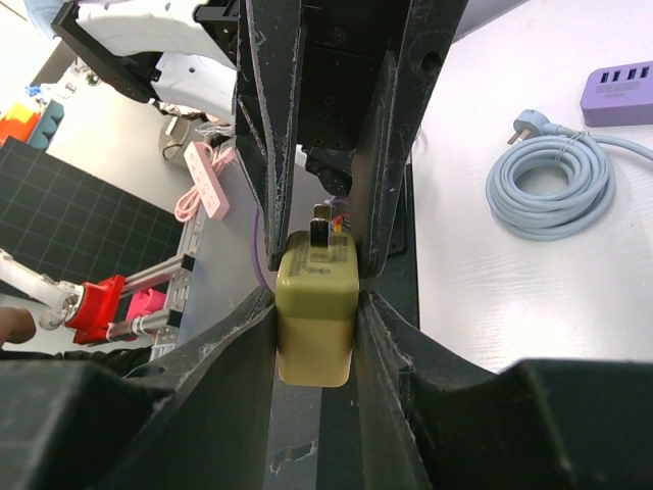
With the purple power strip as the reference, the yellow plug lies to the left in the picture.
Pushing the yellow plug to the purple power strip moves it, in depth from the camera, farther
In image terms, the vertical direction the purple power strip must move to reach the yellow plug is down.
